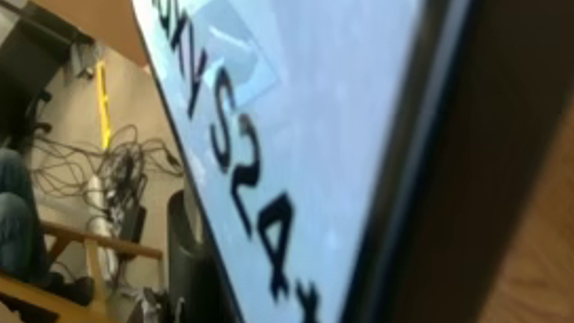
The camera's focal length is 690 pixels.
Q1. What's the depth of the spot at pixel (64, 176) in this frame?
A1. 11.5 ft

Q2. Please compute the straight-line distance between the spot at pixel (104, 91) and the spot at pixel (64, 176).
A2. 1.7 ft

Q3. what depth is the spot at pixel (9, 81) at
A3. 12.1 ft

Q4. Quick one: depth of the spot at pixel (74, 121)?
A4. 12.1 ft

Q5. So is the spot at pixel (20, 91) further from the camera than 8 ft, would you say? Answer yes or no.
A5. yes

